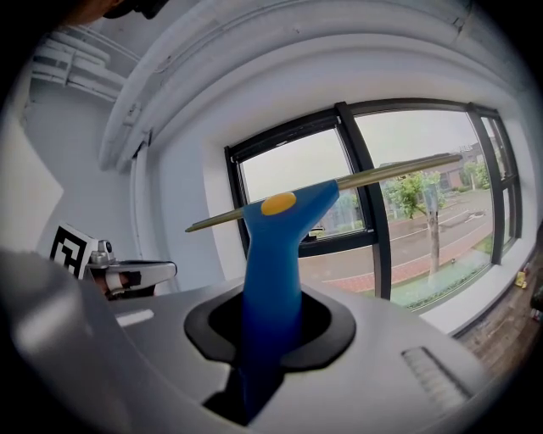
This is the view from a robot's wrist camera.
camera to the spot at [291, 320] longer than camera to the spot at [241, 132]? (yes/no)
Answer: no
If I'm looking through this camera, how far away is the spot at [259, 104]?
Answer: 61cm
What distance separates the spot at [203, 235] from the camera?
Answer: 70cm
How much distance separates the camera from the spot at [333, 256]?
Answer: 80cm
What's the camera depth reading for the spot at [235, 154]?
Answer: 91cm
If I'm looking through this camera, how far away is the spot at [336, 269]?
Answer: 80cm
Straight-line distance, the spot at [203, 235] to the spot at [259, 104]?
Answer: 84cm
